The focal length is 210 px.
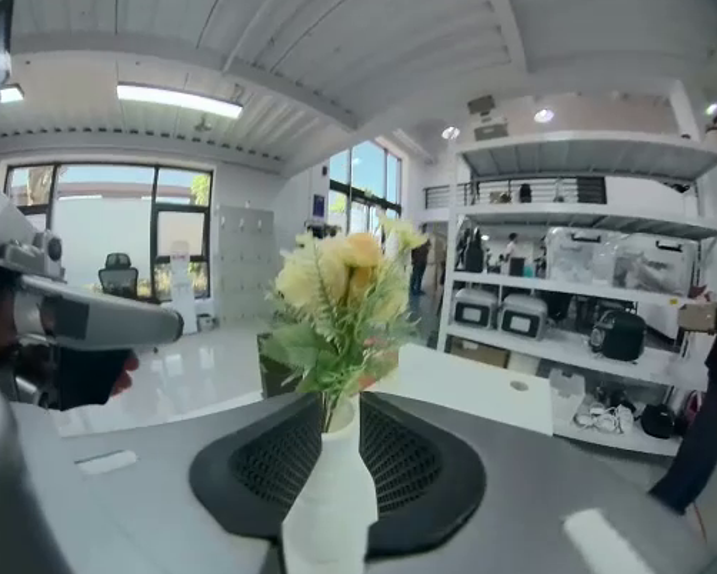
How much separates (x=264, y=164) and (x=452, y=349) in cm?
382.2

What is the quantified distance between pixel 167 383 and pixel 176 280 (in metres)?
1.470

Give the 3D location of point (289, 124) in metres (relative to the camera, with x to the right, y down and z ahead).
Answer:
(-0.879, -2.145, 2.348)

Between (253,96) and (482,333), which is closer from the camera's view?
(482,333)

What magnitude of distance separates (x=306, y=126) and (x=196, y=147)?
5.599ft

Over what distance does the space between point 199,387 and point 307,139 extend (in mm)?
3421

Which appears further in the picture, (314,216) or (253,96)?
(314,216)

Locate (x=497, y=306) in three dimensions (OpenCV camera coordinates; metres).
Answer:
(0.912, 0.126, 1.292)

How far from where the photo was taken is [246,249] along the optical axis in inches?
117.72

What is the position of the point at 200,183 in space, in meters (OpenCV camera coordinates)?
(-2.557, -1.711, 2.796)

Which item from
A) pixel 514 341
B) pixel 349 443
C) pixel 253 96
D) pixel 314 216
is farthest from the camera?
pixel 314 216

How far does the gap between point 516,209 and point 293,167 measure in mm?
3338

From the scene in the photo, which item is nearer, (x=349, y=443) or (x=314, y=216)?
(x=349, y=443)

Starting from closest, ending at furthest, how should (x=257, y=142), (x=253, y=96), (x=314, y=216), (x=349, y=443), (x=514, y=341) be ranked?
1. (x=349, y=443)
2. (x=514, y=341)
3. (x=253, y=96)
4. (x=257, y=142)
5. (x=314, y=216)

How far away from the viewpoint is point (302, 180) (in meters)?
3.847

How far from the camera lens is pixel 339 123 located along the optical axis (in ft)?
6.999

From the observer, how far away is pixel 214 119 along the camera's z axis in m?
1.955

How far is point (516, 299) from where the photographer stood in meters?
1.217

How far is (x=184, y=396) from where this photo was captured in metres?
1.388

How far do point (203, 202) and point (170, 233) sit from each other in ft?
2.447

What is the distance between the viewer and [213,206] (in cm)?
290.3

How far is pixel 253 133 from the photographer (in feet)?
8.015

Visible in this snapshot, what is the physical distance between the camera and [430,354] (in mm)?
738
